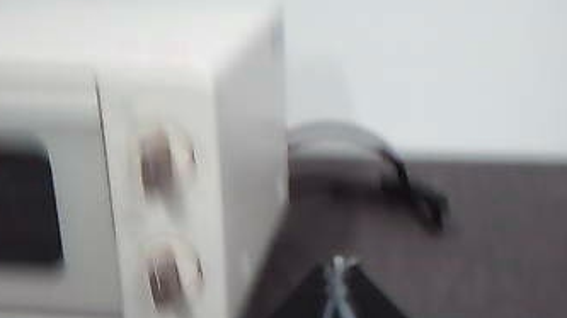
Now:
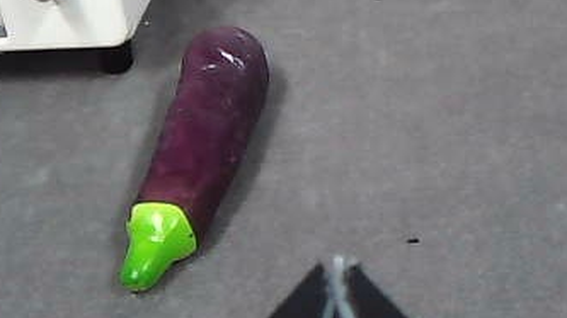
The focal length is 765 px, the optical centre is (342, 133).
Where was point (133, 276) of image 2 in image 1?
out of view
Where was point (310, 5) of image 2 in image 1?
hidden
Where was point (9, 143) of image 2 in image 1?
out of view
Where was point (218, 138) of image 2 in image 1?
out of view
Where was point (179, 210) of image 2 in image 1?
out of view
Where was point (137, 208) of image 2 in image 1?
out of view
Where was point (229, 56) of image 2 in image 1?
out of view
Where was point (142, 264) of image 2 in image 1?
out of view
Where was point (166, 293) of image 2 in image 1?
out of view
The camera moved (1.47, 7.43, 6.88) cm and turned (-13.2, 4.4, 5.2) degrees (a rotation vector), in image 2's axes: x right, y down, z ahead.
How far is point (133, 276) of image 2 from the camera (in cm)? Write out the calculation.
Match in image 1: out of view, so can't triangulate
Depth ≈ 28.8 cm
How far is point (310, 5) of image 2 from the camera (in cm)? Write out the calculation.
Match in image 1: hidden, so can't triangulate
Depth ≈ 51.6 cm
